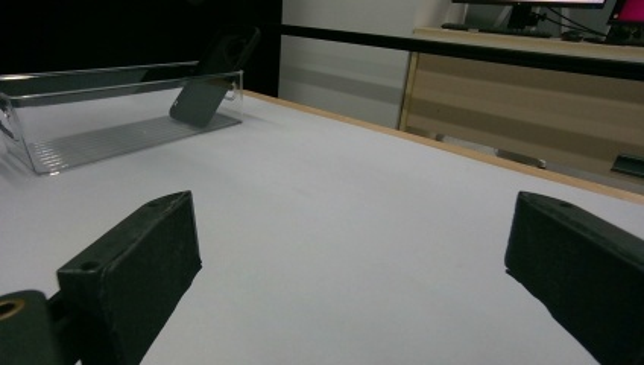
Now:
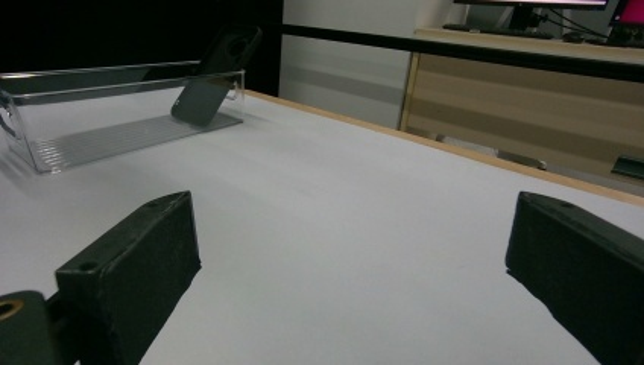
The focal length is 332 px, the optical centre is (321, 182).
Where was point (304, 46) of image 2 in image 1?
[303, 46]
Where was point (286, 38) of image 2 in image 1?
[284, 39]
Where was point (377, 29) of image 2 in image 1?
[376, 29]
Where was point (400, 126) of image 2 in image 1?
[399, 126]
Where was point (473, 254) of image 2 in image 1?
[472, 253]
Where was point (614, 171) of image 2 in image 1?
[614, 169]
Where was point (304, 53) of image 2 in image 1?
[303, 54]
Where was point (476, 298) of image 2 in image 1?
[475, 298]
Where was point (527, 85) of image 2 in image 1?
[526, 84]
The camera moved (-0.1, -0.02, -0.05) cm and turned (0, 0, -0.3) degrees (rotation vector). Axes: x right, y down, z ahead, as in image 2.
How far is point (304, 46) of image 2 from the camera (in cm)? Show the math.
In image 1: (303, 46)
Lens distortion: small
With the camera's turn undone = (303, 46) rotated by (0, 0, 0.3) degrees = (304, 46)
Shift in x = 304 - 304 = 0 px, too small to triangulate
Depth ~ 171.2 cm
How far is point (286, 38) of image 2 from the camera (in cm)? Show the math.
In image 1: (284, 39)
Lens distortion: small
With the camera's turn undone = (284, 39) rotated by (0, 0, 0.3) degrees = (285, 39)
Shift in x = 285 - 286 = -1 px, too small to triangulate
Depth ~ 176.4 cm
